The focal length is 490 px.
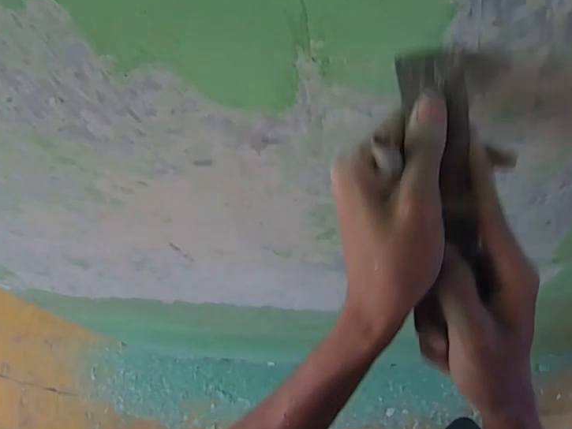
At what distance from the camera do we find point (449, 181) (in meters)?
0.27

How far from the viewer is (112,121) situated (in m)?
0.33

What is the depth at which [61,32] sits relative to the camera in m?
0.24

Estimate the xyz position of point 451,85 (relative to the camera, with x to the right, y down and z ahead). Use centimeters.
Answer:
(8.9, -6.8, 24.4)

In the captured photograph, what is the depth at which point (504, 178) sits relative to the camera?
0.36 m

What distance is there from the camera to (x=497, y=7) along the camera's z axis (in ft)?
0.67

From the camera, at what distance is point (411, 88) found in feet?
0.82

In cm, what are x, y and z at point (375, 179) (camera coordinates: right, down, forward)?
(4.7, -1.8, 25.1)

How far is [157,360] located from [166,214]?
1.32 m

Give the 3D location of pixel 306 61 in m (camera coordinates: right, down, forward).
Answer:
(0.011, -0.084, 0.258)

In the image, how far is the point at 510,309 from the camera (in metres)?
0.25

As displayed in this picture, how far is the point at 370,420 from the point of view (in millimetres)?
1433

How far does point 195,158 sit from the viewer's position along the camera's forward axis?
0.36 m
